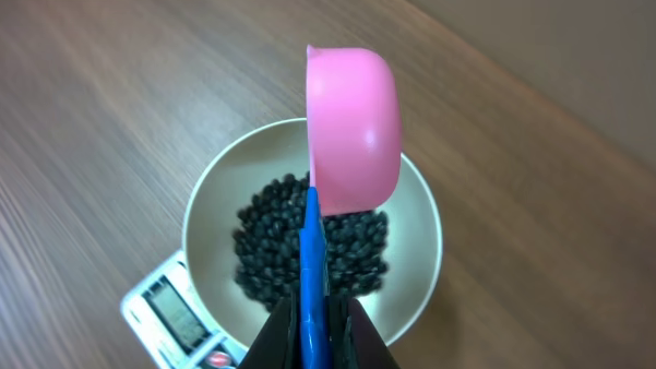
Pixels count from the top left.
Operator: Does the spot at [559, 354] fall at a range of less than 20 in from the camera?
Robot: Yes.
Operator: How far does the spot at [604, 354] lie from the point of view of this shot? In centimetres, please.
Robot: That's 30.3 cm.
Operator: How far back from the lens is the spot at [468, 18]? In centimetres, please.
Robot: Its depth is about 42.3 cm.
